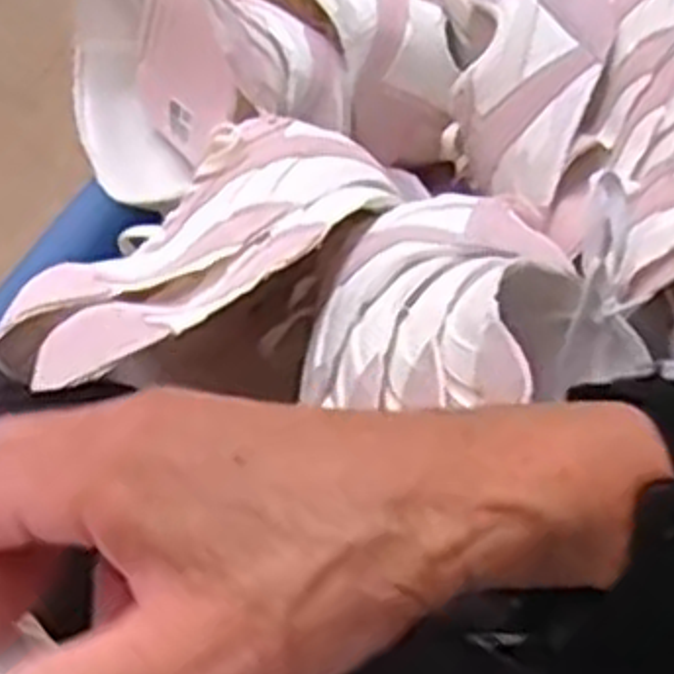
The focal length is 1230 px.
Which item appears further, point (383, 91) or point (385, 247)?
point (383, 91)

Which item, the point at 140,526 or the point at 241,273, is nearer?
the point at 140,526

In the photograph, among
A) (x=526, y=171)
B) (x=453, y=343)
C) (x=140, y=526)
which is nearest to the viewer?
(x=140, y=526)

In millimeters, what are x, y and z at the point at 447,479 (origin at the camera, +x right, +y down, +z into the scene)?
(22, 29, 249)

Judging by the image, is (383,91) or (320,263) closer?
(320,263)

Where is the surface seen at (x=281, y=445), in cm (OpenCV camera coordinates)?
(-1.2, 2.2, 25.4)

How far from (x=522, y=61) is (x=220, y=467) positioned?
18.77 inches

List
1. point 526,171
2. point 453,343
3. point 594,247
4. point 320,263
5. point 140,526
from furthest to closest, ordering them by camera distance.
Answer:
point 526,171
point 320,263
point 594,247
point 453,343
point 140,526

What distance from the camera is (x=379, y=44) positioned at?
68.3 centimetres

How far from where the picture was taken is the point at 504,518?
0.245m

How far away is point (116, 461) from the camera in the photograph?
0.824ft

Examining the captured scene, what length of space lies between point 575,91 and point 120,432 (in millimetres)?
466

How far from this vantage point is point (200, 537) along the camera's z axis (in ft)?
0.803

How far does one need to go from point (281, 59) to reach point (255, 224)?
0.144 metres

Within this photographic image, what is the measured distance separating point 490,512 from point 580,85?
1.514 feet

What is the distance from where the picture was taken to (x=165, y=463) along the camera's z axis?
250 mm

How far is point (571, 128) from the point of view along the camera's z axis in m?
0.657

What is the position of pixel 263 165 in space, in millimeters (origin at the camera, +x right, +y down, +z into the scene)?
(-35, -83, 590)

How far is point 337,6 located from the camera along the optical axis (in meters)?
0.682

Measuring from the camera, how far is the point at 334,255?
0.605 metres

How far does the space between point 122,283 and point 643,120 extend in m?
0.299

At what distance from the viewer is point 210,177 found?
60.6 cm

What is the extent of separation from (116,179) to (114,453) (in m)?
0.498
